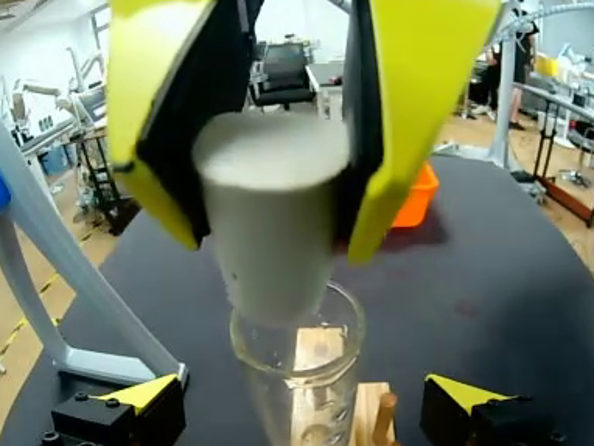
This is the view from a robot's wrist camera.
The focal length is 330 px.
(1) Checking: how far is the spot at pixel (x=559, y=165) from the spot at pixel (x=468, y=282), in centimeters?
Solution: 329.5 cm
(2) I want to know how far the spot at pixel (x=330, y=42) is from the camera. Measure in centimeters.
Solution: 441.5 cm
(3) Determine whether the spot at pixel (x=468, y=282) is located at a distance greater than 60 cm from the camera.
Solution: no
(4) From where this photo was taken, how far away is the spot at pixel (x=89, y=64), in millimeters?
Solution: 2505 mm
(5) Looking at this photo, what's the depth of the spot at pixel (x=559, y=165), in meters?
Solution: 2.487 m
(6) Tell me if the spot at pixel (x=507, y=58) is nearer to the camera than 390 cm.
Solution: yes
